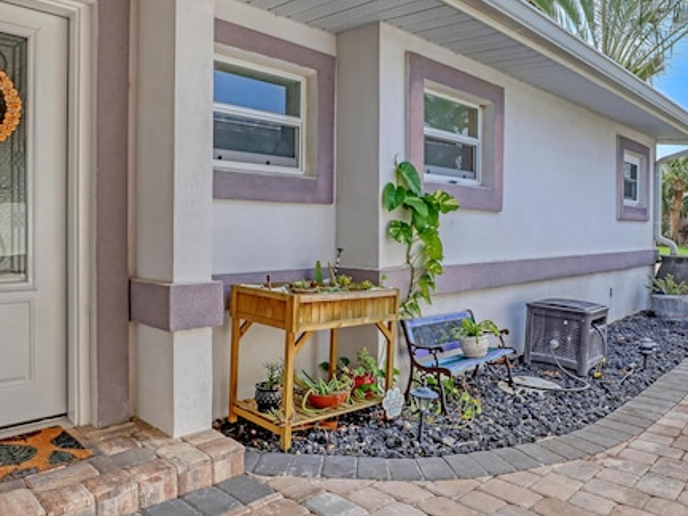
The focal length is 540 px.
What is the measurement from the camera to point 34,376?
2.89m

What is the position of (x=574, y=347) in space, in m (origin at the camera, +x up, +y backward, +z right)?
(-0.81, -4.95, 2.08)

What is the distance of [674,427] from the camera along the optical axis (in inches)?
145

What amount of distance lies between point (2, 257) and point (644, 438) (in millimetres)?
3893

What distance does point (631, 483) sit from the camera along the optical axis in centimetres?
286

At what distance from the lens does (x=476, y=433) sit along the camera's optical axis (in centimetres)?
348

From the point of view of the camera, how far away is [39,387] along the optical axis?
291 cm

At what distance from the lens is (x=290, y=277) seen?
389cm

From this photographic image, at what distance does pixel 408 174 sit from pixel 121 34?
2.16 metres

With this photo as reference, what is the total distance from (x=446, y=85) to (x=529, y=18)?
2.68 feet

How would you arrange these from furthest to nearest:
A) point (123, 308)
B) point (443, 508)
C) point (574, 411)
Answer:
point (574, 411)
point (123, 308)
point (443, 508)

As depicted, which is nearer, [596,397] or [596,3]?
[596,397]

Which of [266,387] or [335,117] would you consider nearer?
[266,387]

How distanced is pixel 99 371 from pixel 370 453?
158cm

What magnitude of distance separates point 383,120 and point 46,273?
2.43 metres

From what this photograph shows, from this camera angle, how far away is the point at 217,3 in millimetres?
3412

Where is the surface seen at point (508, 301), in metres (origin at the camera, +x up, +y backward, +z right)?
(-0.44, -5.58, 1.69)

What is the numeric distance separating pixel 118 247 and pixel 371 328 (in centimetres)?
188

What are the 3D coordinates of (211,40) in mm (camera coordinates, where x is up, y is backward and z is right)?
(1173, -2848, -715)

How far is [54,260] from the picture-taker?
2920 millimetres

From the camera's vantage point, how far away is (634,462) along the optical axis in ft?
10.2

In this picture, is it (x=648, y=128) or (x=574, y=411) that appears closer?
(x=574, y=411)

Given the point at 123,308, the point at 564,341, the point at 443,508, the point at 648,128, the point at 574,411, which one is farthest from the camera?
the point at 648,128
